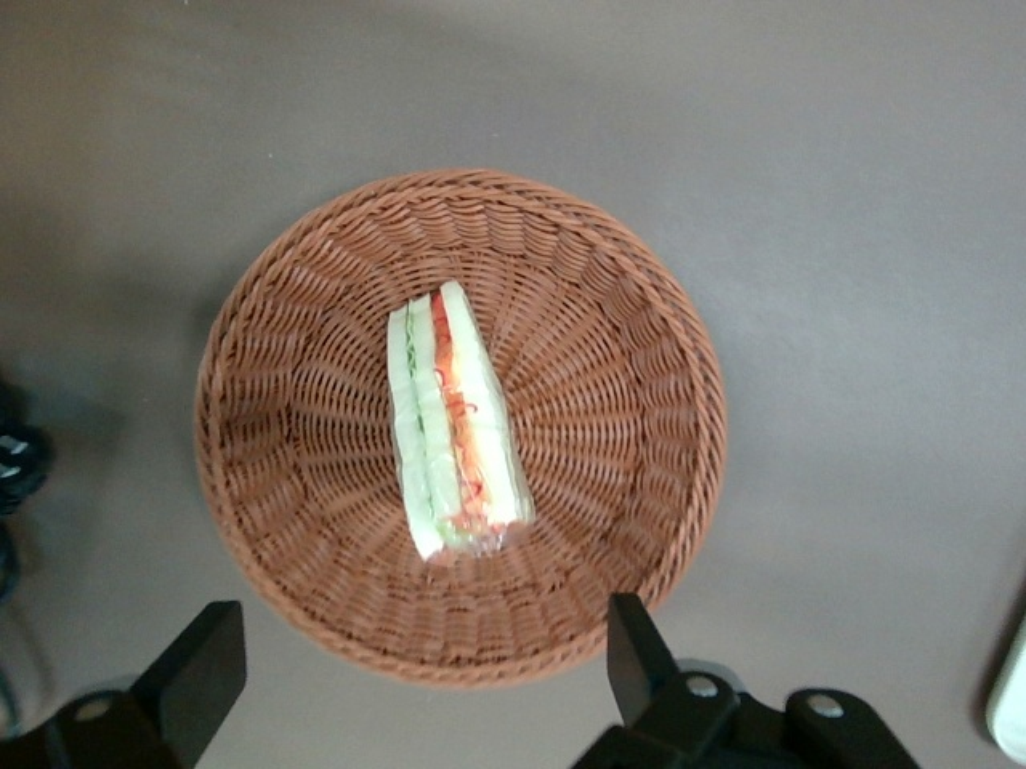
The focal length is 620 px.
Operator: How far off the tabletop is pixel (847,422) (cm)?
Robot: ~0.0cm
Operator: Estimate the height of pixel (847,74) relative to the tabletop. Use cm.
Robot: ~0.0cm
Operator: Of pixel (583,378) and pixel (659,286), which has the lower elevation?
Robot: Pixel (583,378)
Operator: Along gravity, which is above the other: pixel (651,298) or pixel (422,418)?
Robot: Pixel (422,418)
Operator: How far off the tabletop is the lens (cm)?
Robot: ~38.7cm
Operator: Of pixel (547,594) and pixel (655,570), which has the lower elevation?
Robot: Pixel (547,594)
